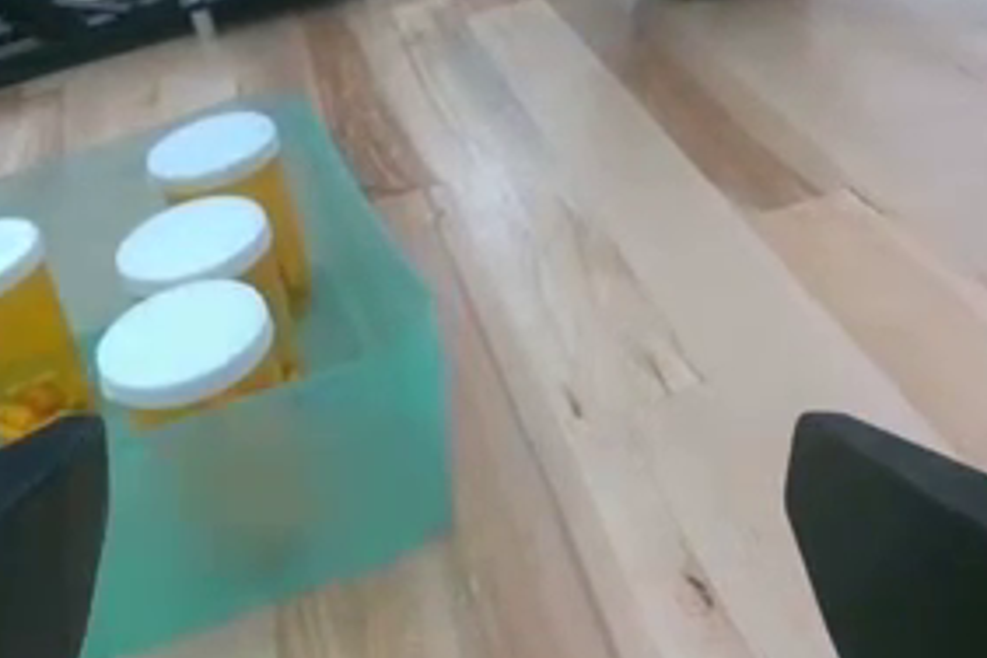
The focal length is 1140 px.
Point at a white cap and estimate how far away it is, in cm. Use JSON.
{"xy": [187, 341], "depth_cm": 27.4}
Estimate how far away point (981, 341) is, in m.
0.311
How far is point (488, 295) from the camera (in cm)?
38.8
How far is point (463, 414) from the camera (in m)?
0.338
